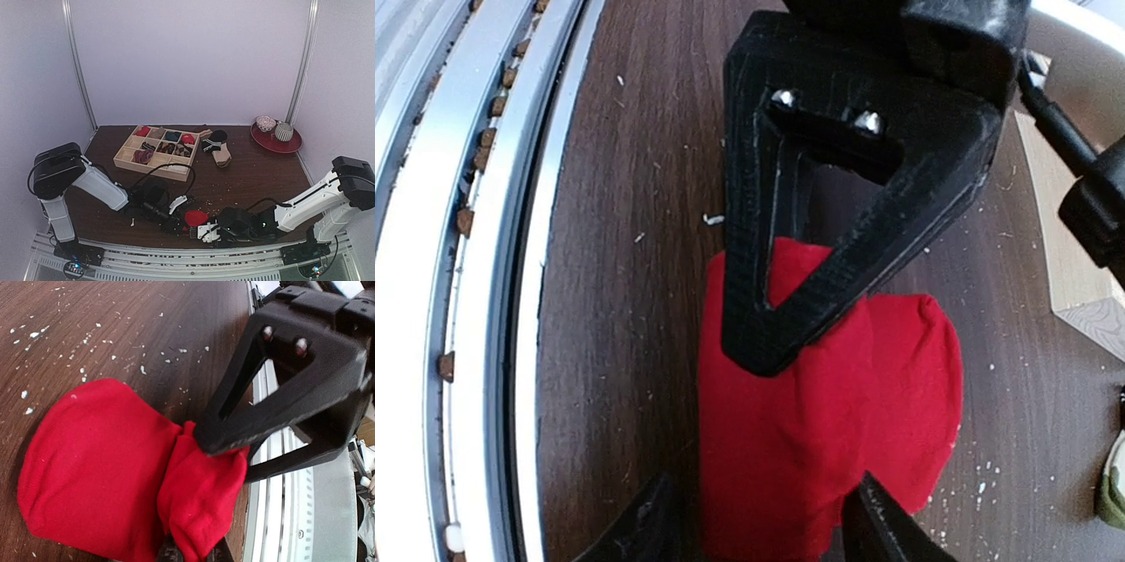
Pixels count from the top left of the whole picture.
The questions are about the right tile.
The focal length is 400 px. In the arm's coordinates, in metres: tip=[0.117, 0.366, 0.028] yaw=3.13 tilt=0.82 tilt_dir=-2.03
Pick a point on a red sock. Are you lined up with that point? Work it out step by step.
Red sock: pixel (866, 397)
Spot straight below the gripper: (761, 491)
Gap right in the image ≈ 0.018 m
Gap up in the image ≈ 0.023 m
Image right, in the arm's axes = (cos(yaw), sin(yaw)) = (cos(3.13), sin(3.13)) = (-1.000, 0.012)
Image up, in the arm's axes = (-sin(yaw), cos(yaw)) = (-0.012, -1.000)
Move = gap right * image right + gap up * image up = 0.018 * (-1.000, 0.012) + 0.023 * (-0.012, -1.000) = (-0.018, -0.023) m
New position = tip + move = (0.117, 0.366) + (-0.018, -0.023) = (0.099, 0.343) m
Distance to move = sqrt((-0.018)^2 + (-0.023)^2) = 0.029 m
Lined up (within 0.02 m)? 0.029 >= 0.02, so no
